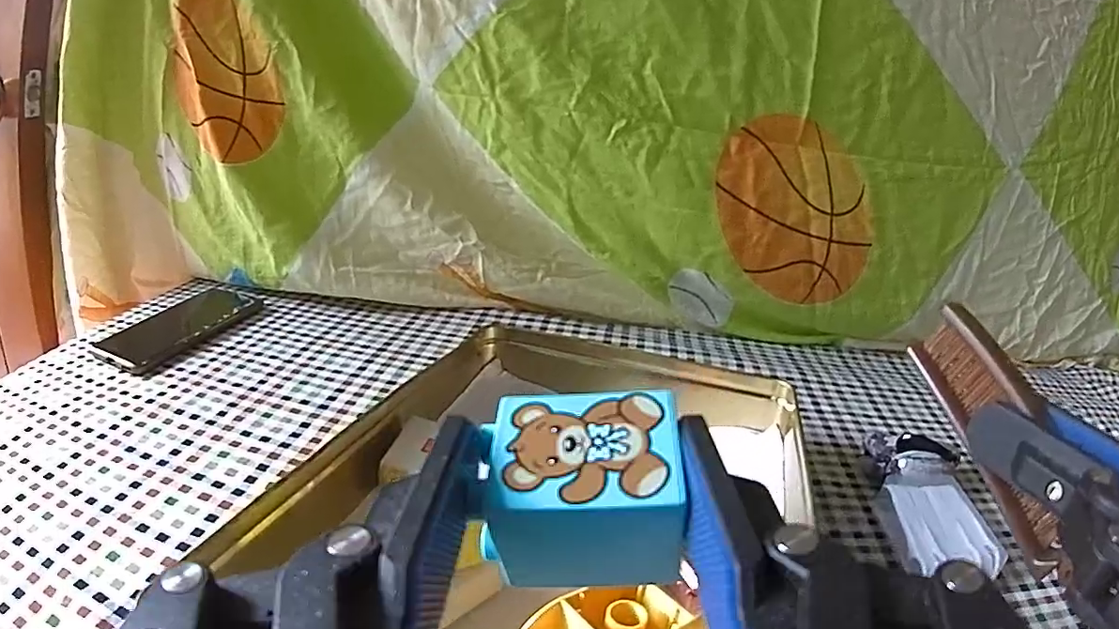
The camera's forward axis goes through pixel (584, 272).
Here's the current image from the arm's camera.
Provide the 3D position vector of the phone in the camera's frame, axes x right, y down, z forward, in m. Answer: (-0.327, 0.048, 0.340)
